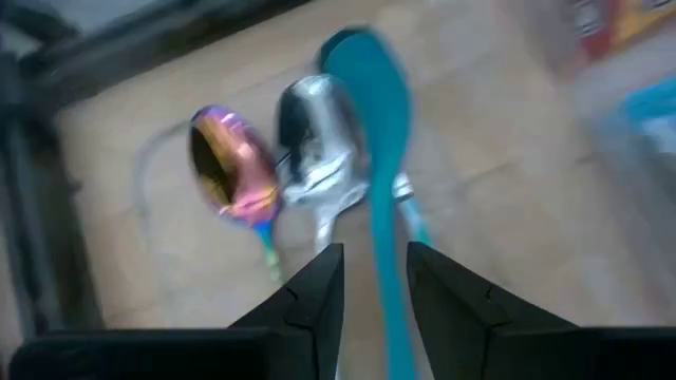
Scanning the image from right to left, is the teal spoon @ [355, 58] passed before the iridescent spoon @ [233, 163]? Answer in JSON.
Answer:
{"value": "yes"}
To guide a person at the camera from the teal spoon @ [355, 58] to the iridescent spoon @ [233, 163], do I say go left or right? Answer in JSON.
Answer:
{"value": "left"}
